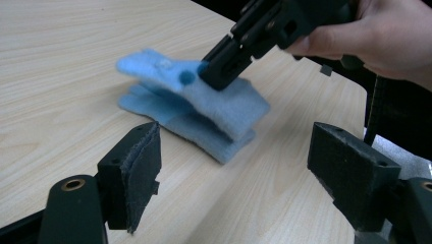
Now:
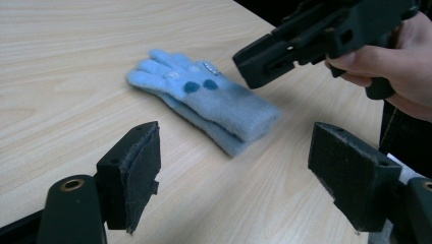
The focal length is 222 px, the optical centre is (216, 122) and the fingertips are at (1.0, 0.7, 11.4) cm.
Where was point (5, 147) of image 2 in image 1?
[15, 181]
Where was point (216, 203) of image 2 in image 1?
[211, 209]
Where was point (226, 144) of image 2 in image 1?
[217, 153]
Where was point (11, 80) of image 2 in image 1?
[13, 119]
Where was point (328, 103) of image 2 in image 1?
[312, 100]
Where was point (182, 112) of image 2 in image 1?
[174, 128]
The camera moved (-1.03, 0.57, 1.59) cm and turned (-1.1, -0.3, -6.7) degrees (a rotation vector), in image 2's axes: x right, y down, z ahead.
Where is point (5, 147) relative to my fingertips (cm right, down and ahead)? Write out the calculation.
In image 1: (15, 181)
Lens distortion: small
With the camera's turn undone = (15, 181) rotated by (1.1, 0.3, 6.7) degrees = (13, 153)
Shift in x = 13 - 5 = 8 px, too small to triangulate
Estimated depth: about 12.7 cm
Right of the camera = (x - centre x) * depth / focal length = (5 - 216) * 12.7 / 222 = -12.1 cm
Down from the camera = (y - centre y) * depth / focal length = (147 - 122) * 12.7 / 222 = 1.4 cm
From the fingertips = (right, down, depth) - fingertips = (-12.1, 1.4, 12.7) - (1.0, 0.7, 11.4) = (-13.1, 0.7, 1.3) cm
Between the fingers? no
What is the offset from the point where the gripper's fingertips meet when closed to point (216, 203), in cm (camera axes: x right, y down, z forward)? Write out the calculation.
In image 1: (211, 209)
Lens distortion: small
With the camera's turn undone = (211, 209) rotated by (1.1, 0.3, 6.7) degrees = (202, 203)
Shift in x = 202 - 216 = -14 px
Pixels from centre = 202 - 216 = -14 px
Depth = (focal length * move right - pixels from centre * move ahead) / shift = (222 * (-1.03) - (-14) * 1.59) / (-14) = (-228.66 - (-22.26)) / (-14) = -206.4 / (-14) = 14.7 cm
Right of the camera = (x - centre x) * depth / focal length = (216 - 216) * 14.7 / 222 = 0.0 cm
Down from the camera = (y - centre y) * depth / focal length = (203 - 122) * 14.7 / 222 = 5.4 cm
From the fingertips = (right, down, depth) - fingertips = (0.0, 5.4, 14.7) - (1.0, 0.7, 11.4) = (-1.0, 4.7, 3.3) cm
Between the fingers? no
